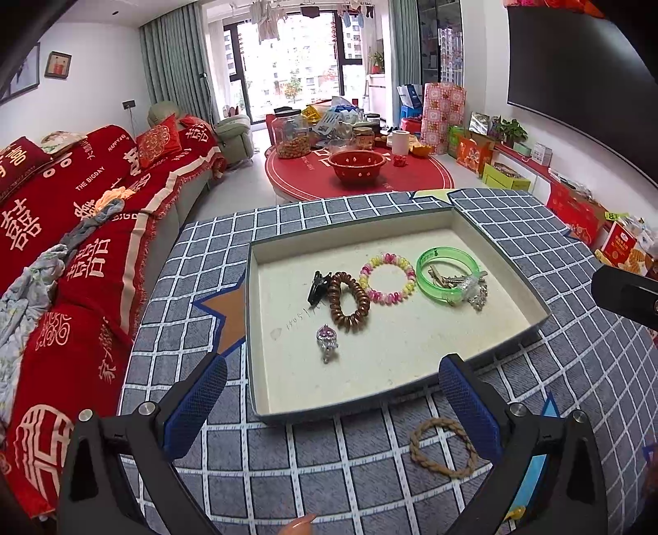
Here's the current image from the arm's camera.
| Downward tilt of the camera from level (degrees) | 42 |
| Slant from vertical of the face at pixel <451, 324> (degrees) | 89 |
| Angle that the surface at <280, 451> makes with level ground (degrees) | 0 |
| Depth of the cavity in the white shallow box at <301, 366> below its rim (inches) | 1.1 |
